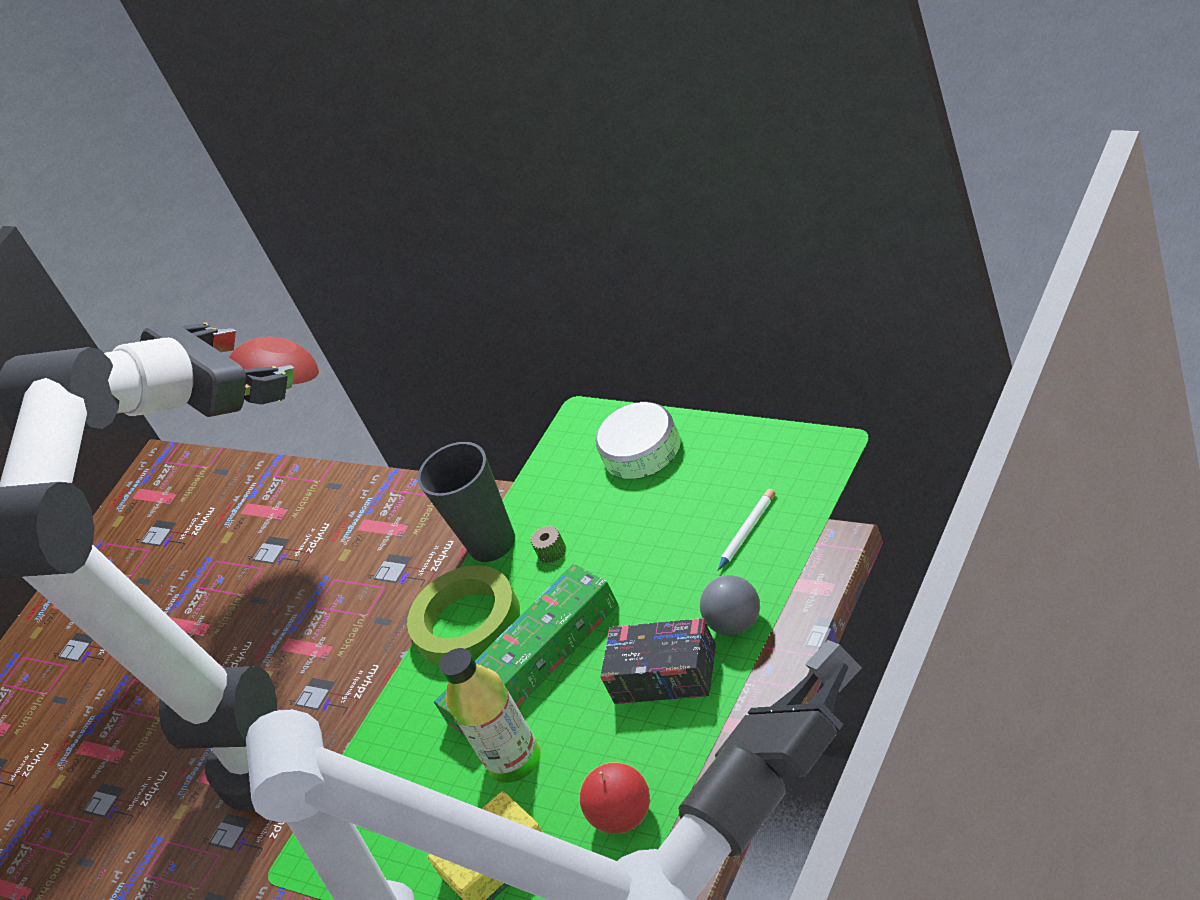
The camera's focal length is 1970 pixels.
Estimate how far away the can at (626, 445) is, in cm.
199.4
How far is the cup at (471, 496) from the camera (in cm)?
203.5
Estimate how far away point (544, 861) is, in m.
1.425
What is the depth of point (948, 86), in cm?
395.6
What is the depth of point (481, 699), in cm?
174.0
